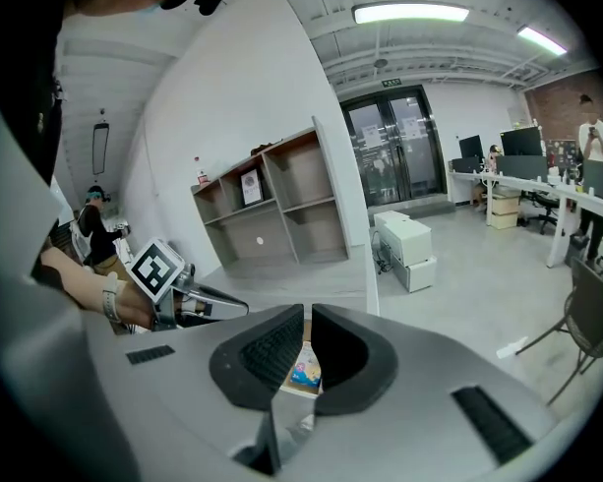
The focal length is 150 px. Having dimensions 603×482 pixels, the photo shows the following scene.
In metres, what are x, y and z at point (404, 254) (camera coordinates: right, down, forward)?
(0.823, 0.114, 1.046)

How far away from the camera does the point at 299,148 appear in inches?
25.24

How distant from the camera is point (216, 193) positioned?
3.051 ft

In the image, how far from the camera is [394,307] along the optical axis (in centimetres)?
106.9

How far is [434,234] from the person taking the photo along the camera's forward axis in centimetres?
177.6

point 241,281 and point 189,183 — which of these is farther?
point 189,183

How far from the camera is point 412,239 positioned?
992mm

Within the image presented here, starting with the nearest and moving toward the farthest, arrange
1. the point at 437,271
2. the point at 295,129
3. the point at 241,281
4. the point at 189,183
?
the point at 295,129 → the point at 241,281 → the point at 189,183 → the point at 437,271

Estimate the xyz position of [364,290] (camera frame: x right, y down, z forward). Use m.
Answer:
(0.198, 0.159, 0.440)

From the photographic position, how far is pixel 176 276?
179mm

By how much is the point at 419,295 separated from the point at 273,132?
63.59 inches

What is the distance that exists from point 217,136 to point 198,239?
0.90 metres

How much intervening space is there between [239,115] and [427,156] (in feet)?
11.77

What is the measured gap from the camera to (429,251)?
39.16 inches

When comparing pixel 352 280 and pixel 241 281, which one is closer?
pixel 352 280

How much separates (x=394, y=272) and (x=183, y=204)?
2185 mm

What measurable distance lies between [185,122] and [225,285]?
127.3 cm

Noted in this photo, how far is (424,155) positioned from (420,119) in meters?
0.81

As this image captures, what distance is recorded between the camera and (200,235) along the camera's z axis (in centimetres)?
118.4

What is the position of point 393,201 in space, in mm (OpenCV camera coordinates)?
(2036, -864, 2888)

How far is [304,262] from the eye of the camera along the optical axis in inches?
29.63

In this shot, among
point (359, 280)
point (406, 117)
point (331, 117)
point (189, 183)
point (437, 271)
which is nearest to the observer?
point (359, 280)

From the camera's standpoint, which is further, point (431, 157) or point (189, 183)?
point (431, 157)
